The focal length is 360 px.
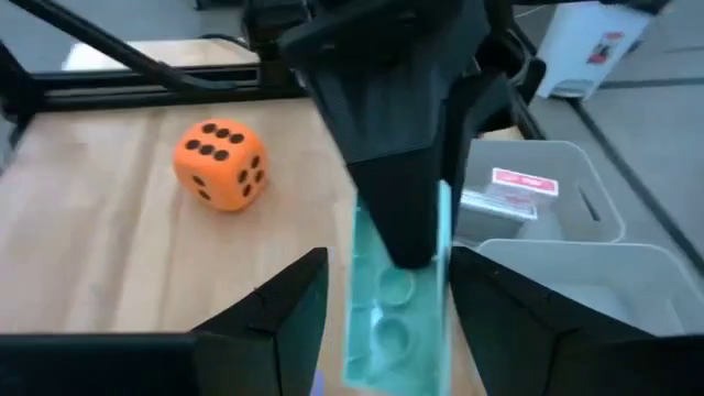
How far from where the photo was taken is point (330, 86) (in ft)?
0.366

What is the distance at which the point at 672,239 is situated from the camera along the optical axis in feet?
4.762

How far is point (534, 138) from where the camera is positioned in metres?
0.511

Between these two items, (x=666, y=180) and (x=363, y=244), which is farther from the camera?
(x=666, y=180)

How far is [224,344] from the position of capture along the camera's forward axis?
4.1 cm

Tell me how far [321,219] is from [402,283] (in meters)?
0.329

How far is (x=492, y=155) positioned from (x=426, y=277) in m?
0.360

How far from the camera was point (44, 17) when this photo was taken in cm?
41.5

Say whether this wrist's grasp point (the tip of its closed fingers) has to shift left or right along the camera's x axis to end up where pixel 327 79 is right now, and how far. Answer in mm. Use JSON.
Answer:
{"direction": "left", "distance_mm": 19}

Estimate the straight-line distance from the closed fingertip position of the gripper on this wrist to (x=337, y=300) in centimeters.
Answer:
28.0

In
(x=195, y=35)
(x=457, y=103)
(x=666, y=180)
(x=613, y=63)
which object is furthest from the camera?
(x=195, y=35)

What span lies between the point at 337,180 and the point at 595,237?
1.000 ft

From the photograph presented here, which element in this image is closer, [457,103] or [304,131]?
[457,103]

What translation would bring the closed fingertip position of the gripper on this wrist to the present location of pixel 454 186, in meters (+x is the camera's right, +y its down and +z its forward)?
(0.024, -0.023, 0.013)

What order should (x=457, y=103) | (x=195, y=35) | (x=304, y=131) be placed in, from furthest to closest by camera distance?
1. (x=195, y=35)
2. (x=304, y=131)
3. (x=457, y=103)

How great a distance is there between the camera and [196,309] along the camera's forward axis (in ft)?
1.180

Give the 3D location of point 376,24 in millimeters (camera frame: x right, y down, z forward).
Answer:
(6, -48, 97)

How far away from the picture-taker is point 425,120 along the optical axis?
0.099 meters

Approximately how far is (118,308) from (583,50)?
2.117m

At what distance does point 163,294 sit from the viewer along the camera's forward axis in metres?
0.367

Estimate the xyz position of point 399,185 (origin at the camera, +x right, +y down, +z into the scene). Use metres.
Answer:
(0.014, -0.004, 0.104)

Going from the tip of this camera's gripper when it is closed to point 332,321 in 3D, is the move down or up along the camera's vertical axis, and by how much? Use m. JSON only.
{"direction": "down", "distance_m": 0.105}

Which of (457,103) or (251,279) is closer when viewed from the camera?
(457,103)

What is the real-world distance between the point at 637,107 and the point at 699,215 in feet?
2.447

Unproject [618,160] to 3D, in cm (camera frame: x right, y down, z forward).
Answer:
(129.8, -19.6, 171.7)

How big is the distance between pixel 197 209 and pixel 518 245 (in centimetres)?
36.3

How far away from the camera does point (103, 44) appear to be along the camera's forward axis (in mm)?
453
